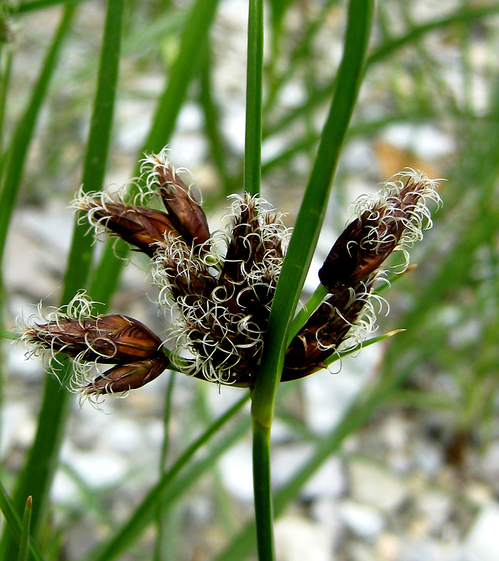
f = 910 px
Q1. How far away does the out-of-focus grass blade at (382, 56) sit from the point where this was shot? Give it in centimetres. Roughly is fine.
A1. The out-of-focus grass blade at (382, 56) sits about 15 cm away.

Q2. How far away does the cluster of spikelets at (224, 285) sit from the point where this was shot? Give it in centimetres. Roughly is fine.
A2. The cluster of spikelets at (224, 285) sits about 9 cm away.

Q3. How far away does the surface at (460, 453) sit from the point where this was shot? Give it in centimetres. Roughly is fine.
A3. The surface at (460, 453) sits about 20 cm away.

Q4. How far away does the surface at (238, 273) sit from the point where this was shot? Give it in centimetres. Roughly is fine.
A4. The surface at (238, 273) sits about 9 cm away.

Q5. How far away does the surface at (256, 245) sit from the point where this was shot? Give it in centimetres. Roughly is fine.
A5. The surface at (256, 245) sits about 9 cm away.

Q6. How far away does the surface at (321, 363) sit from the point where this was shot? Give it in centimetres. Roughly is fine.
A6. The surface at (321, 363) sits about 9 cm away.

